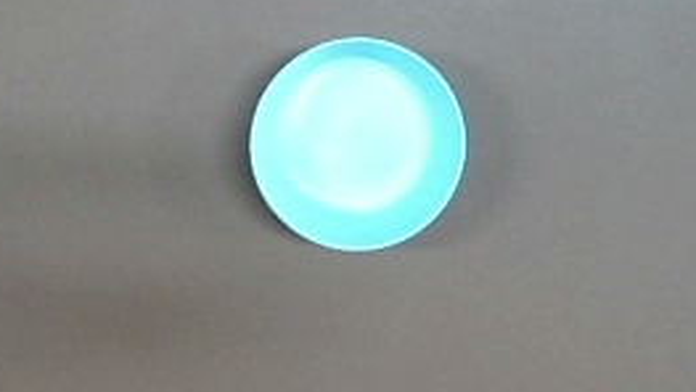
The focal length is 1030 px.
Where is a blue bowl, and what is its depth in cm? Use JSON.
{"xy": [358, 139], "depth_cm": 60.3}
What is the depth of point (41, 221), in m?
0.632
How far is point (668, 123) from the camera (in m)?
0.602
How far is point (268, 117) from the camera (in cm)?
59.1
